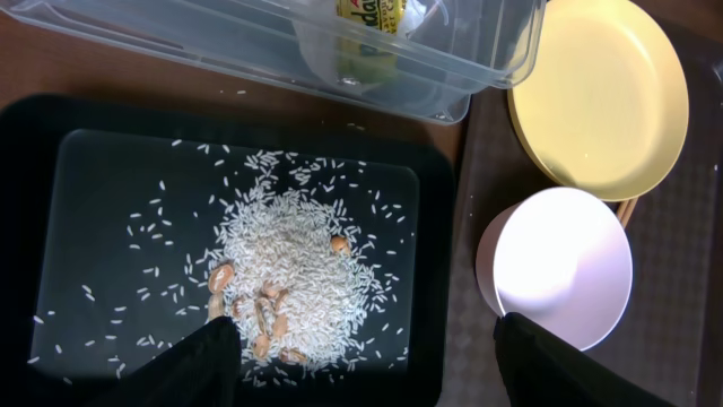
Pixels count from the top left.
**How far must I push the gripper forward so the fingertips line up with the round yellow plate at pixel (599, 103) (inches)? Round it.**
11

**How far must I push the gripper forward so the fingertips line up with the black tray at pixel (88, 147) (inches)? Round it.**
6

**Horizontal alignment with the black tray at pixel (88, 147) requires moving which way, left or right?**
left

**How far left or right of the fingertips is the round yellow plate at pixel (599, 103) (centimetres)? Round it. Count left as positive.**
-22

